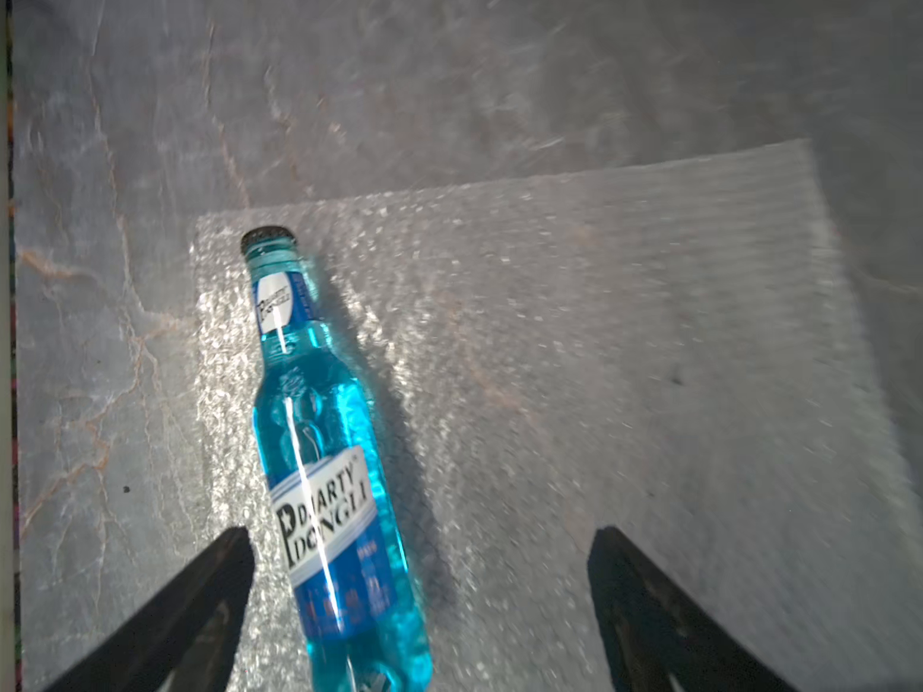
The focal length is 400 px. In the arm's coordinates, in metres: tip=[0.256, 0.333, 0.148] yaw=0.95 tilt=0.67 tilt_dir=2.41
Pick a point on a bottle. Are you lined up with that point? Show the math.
Bottle: at (364, 626)
Spot straight below the gripper: (394, 477)
Offset right in the picture ≈ -0.013 m
Offset up in the picture ≈ -0.047 m
Picture right, in the arm's axes = (cos(yaw), sin(yaw)) = (cos(0.95), sin(0.95)) = (0.582, 0.813)
Picture up, in the arm's axes = (-sin(yaw), cos(yaw)) = (-0.813, 0.582)
Move = offset right · picture right + offset up · picture up = -0.013 · (0.582, 0.813) + (-0.047) · (-0.813, 0.582) = (0.031, -0.038) m
Goal = tip + move = (0.256, 0.333) + (0.031, -0.038) = (0.287, 0.295) m
Length of the move = √(0.031² + (-0.038)²) = 0.049 m
Lined up (within 0.02 m)? 0.049 ≥ 0.02, so no
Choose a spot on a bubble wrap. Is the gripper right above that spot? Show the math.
Bubble wrap: at (601, 332)
Spot straight below the gripper: (394, 477)
Offset right in the picture ≈ 0.126 m
Offset up in the picture ≈ 0.080 m
Picture right, in the arm's axes = (cos(yaw), sin(yaw)) = (cos(0.95), sin(0.95)) = (0.582, 0.813)
Picture up, in the arm's axes = (-sin(yaw), cos(yaw)) = (-0.813, 0.582)
Move = offset right · picture right + offset up · picture up = 0.126 · (0.582, 0.813) + 0.080 · (-0.813, 0.582) = (0.008, 0.149) m
Goal = tip + move = (0.256, 0.333) + (0.008, 0.149) = (0.264, 0.482) m
Length of the move = √(0.008² + 0.149²) = 0.149 m
Lined up (within 0.02 m)? 0.149 ≥ 0.02, so no
